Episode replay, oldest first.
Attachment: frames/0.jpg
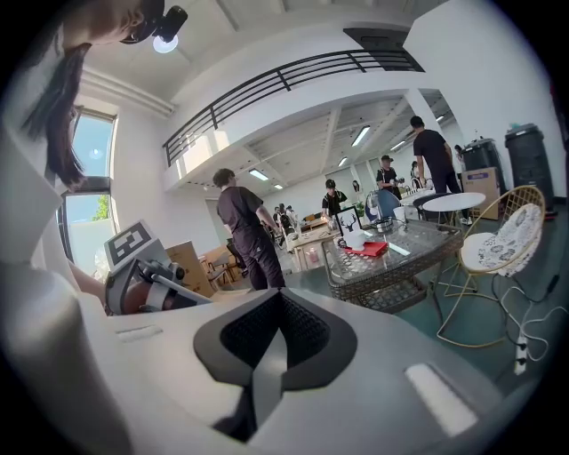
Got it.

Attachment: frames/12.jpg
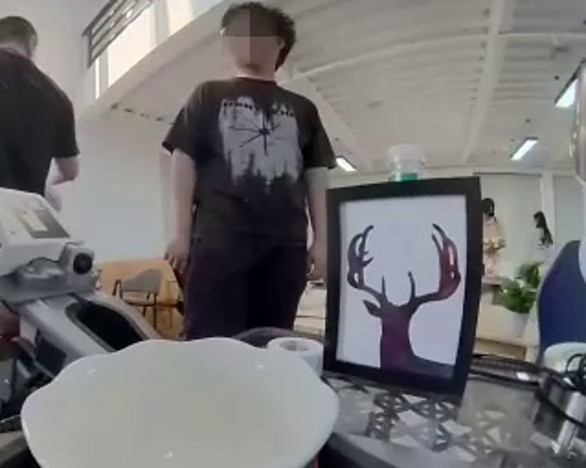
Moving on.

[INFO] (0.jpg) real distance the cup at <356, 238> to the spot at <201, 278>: 1.94 meters.
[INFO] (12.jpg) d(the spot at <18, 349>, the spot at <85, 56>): 4.03 meters.
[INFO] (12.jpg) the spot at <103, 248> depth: 2.69 meters.
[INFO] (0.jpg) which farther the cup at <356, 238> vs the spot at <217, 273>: The spot at <217, 273>.
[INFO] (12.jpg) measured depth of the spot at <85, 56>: 2.61 meters.
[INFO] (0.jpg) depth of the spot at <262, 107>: 1.77 meters.
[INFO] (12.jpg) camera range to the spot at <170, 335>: 2.66 meters.
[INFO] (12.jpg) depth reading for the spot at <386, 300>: 0.29 meters.
